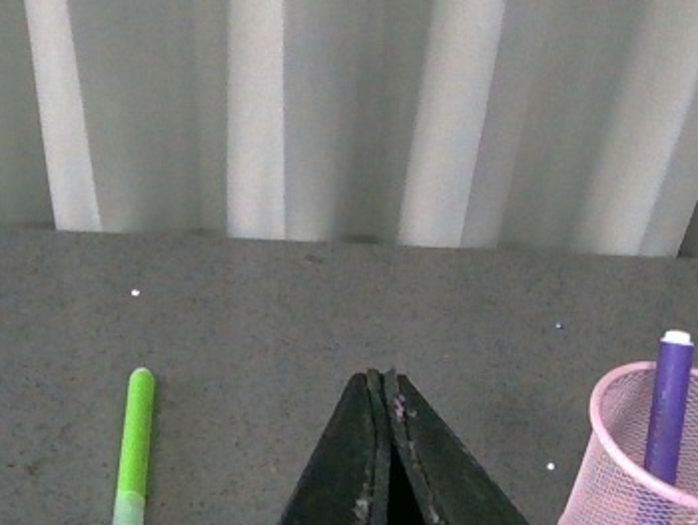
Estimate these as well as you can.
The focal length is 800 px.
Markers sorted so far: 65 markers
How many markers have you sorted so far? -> 65 markers
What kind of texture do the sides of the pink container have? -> mesh with small holes
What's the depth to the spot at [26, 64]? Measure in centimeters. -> 59.9
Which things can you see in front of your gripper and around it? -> green marker, purple marker, pink container, pale curtain
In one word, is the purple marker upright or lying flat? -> upright
